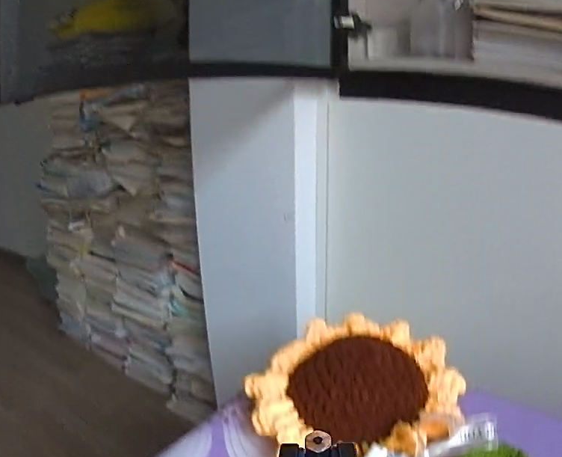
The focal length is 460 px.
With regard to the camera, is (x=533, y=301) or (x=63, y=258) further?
(x=63, y=258)

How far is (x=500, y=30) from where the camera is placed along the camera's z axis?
1.918ft

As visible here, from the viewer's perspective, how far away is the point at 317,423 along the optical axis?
365 mm

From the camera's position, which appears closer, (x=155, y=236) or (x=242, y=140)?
(x=242, y=140)

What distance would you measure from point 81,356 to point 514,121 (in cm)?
148.9

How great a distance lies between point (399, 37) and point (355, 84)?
0.398 feet

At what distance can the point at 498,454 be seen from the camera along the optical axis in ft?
1.083

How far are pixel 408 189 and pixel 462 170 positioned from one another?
0.296 feet

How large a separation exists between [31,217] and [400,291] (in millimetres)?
2199

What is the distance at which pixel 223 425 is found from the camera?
424 mm

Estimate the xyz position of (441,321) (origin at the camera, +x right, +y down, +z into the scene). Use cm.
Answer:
(25.4, 14.1, 68.8)

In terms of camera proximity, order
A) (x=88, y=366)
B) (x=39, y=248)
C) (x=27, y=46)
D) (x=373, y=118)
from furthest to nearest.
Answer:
(x=39, y=248) → (x=88, y=366) → (x=373, y=118) → (x=27, y=46)

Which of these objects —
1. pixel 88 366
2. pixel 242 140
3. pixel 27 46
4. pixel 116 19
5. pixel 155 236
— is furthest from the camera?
pixel 88 366

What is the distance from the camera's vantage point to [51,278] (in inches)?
69.13

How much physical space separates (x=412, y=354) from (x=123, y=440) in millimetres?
947

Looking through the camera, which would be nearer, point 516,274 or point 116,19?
point 116,19

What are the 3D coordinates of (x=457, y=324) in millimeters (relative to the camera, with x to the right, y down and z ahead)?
(277, 144, 673)

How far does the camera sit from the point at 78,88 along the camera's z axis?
1.319 feet

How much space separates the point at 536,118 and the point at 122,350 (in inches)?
50.40

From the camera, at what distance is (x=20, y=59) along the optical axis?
0.352 metres

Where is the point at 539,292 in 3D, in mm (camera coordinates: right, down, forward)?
(368, 77, 582)

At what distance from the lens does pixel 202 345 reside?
3.597 ft

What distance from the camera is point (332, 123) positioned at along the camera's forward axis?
0.725 meters
